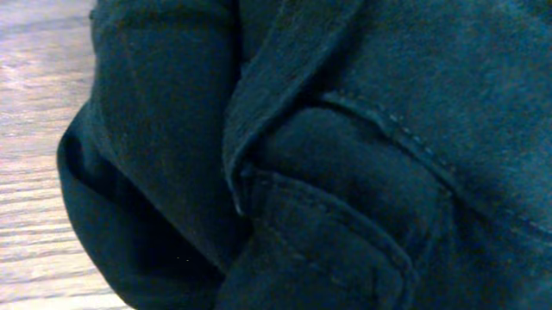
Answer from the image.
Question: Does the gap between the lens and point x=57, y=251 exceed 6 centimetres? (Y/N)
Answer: Y.

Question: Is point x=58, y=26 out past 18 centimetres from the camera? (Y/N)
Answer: N.

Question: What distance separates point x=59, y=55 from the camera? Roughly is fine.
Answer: Point x=59, y=55 has a depth from the camera of 12 centimetres.

